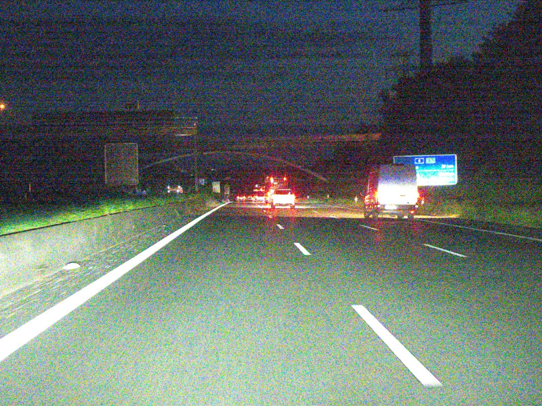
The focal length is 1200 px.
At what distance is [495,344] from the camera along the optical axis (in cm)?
1183

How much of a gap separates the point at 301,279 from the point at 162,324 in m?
6.69

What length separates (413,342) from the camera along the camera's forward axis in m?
11.9

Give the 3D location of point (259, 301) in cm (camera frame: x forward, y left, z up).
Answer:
(1592, 15, -130)

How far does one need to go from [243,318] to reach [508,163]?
68375 millimetres

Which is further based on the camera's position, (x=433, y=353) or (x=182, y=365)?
(x=433, y=353)

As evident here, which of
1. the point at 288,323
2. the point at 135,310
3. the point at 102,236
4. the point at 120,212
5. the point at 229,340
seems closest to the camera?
the point at 229,340

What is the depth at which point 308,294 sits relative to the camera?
17049 millimetres

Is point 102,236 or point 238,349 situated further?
point 102,236

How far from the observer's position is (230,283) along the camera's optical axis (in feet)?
61.8

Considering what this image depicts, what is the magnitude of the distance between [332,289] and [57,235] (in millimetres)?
5681

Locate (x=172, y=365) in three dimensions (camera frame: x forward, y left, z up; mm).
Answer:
(10158, 830, -1370)

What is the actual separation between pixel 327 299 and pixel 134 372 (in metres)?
6.90

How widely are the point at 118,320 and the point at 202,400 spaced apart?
5190 millimetres

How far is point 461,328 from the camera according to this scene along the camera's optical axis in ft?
43.1

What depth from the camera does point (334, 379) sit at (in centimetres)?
954

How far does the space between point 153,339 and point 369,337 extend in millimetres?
2180

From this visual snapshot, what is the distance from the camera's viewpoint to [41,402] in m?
8.48

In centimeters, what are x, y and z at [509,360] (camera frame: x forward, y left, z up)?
(1082, -214, -141)

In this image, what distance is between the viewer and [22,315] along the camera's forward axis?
13879 millimetres

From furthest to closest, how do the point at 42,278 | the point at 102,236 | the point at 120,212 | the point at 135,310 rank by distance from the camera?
the point at 120,212, the point at 102,236, the point at 42,278, the point at 135,310

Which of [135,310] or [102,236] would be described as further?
[102,236]

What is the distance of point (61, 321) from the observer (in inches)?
527
